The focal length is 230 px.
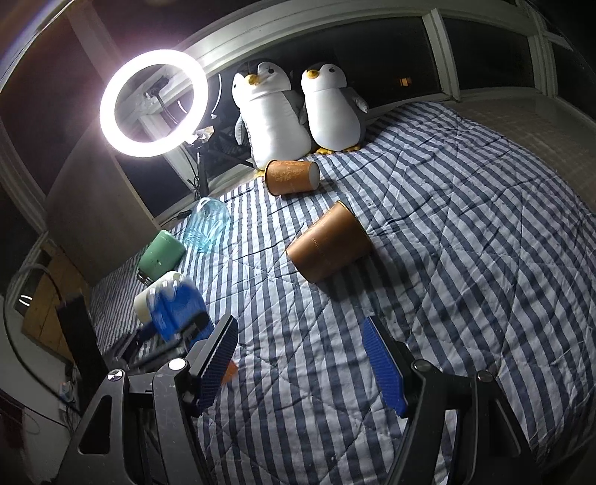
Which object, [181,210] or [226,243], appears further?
[181,210]

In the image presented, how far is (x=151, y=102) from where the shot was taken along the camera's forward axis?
1.309ft

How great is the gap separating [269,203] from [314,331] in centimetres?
29.4

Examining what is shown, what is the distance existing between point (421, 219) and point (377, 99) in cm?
53.0

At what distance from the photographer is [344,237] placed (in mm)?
244

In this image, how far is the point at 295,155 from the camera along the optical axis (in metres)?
0.524

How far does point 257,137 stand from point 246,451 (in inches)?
23.77

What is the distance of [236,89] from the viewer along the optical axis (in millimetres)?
425

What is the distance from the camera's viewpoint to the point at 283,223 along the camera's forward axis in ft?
1.274

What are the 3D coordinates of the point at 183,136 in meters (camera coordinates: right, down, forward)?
(-0.279, -0.293, 0.449)

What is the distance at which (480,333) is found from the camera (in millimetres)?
163

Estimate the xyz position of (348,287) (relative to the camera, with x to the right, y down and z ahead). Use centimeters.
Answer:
(5.8, 3.4, 26.4)

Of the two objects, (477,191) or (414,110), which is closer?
(477,191)

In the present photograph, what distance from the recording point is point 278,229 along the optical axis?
0.385 meters

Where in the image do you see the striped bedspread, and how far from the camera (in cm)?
(466,261), 20.7 cm

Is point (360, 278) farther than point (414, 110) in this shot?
No

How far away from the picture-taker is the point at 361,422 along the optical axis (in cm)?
16.6

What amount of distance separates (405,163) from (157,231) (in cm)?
67.8
